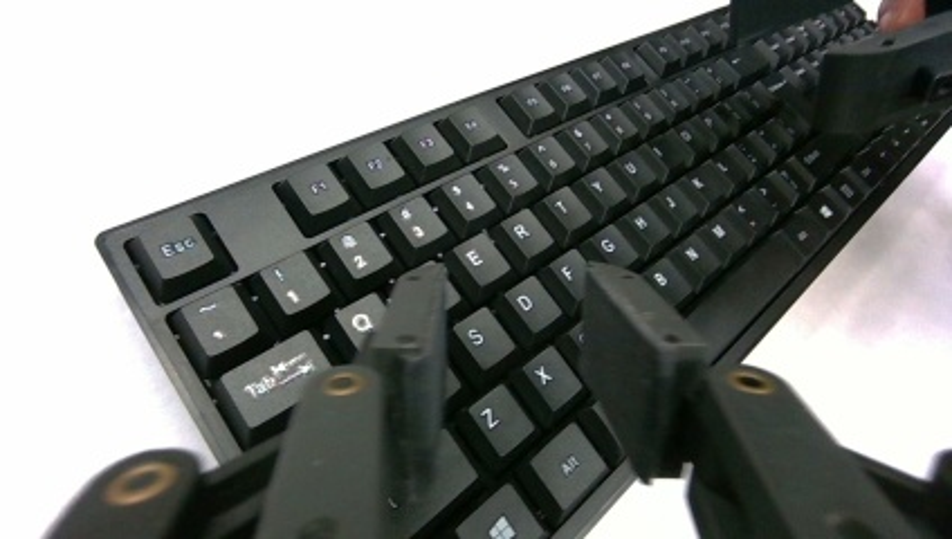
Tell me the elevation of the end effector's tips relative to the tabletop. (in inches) The tips are 1.6 in up.
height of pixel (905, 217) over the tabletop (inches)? It's 0.0 in up.
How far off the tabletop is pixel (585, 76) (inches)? It's 0.9 in up.
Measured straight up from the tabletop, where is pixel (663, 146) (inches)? Its height is 0.9 in.
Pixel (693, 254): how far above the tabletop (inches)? It's 0.8 in up.
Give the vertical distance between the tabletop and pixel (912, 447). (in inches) It's 0.0 in up.
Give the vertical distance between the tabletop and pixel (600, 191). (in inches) Its height is 0.9 in.
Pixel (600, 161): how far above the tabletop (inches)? It's 0.8 in up.
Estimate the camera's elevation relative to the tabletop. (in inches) The camera is at 5.4 in.
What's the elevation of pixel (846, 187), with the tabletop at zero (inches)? It's 0.8 in up.
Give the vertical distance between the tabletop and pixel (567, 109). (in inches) It's 0.9 in up.
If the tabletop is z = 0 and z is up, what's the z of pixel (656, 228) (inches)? Its height is 0.8 in.
